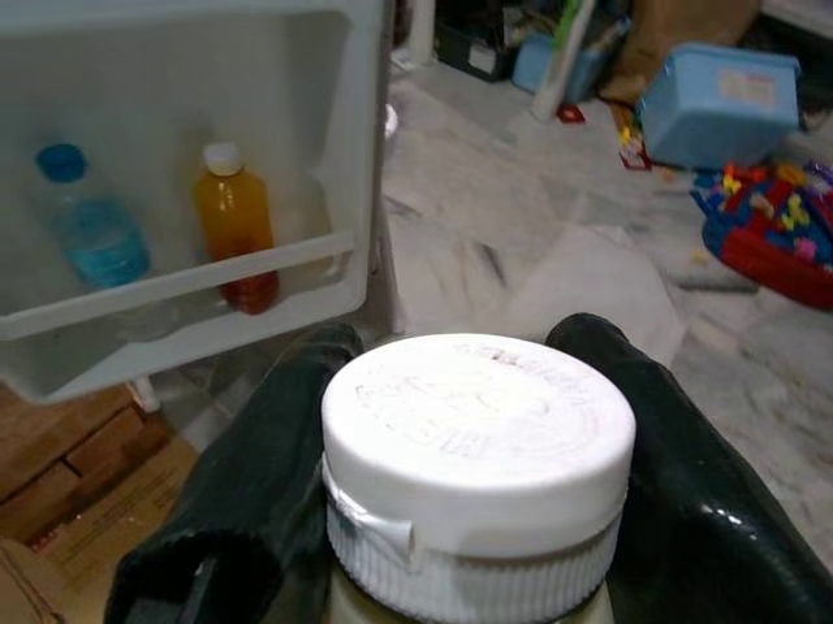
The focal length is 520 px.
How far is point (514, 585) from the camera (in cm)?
5.6
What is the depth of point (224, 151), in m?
0.429
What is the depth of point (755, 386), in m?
0.948
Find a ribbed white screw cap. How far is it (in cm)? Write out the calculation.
Location: (479, 429)
Endpoints: (323, 479), (628, 479)
Apparent size = 628 - 323 = 305 px
Real size ~ 3.4 cm
Distance = focal length * real size / apparent size = 520 * 3.4 / 305 = 5.8 cm
